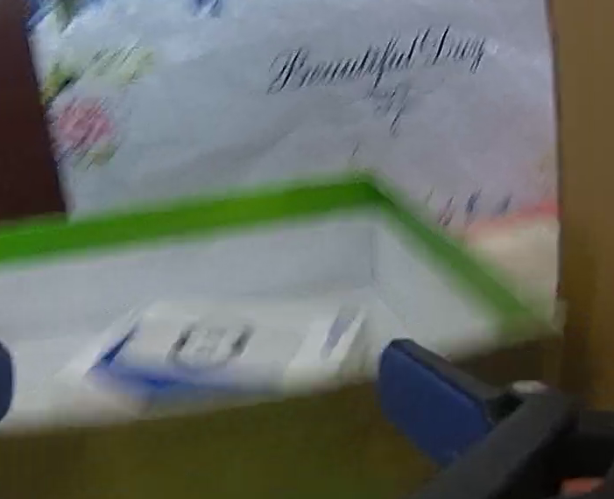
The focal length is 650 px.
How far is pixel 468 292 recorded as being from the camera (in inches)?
10.11

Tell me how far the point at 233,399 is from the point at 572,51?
15.2 cm

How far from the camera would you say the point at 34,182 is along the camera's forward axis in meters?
0.427

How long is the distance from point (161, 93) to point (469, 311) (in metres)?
0.272

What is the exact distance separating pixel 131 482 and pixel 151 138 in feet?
1.005

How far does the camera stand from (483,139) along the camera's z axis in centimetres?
48.9

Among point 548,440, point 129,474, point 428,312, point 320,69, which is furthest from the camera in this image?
point 320,69

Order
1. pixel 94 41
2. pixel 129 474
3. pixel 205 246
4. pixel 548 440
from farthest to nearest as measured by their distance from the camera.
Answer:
pixel 94 41
pixel 205 246
pixel 129 474
pixel 548 440

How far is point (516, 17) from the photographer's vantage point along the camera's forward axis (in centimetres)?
47.1

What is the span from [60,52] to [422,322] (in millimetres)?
293

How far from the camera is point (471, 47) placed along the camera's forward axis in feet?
1.537

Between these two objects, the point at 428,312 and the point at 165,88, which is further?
the point at 165,88

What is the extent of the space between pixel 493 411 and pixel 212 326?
200 mm

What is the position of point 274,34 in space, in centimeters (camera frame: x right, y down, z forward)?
(-2.0, -14.8, 43.5)

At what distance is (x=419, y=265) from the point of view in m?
0.314

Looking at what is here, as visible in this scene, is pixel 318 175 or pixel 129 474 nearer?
pixel 129 474

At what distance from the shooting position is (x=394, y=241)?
1.143 ft

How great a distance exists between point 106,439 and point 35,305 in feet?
0.725

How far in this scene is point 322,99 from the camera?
1.491 ft

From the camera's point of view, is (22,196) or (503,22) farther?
(503,22)

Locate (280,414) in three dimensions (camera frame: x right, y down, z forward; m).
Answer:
(-0.006, 0.044, 0.171)

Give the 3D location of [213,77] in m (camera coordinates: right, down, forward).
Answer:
(-0.063, -0.118, 0.433)

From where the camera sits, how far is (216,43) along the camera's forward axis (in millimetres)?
428
